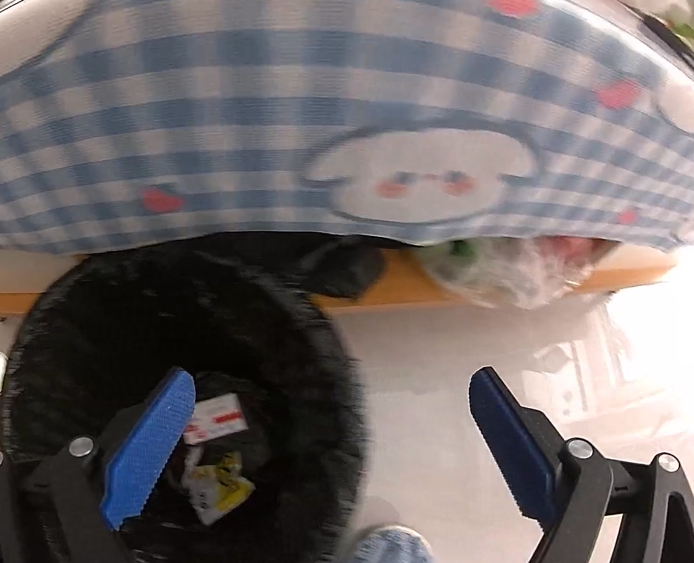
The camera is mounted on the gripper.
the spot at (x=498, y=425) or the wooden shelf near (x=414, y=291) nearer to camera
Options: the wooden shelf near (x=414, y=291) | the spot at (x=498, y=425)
the spot at (x=498, y=425)
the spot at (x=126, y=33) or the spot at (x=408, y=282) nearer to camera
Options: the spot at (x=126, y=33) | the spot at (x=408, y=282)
the spot at (x=126, y=33)
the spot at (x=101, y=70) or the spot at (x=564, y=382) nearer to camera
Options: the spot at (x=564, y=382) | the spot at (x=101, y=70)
the spot at (x=101, y=70)
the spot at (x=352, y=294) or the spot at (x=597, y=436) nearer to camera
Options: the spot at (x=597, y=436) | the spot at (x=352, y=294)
the spot at (x=352, y=294)
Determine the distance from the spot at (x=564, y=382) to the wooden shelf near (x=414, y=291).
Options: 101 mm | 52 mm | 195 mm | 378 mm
378 mm
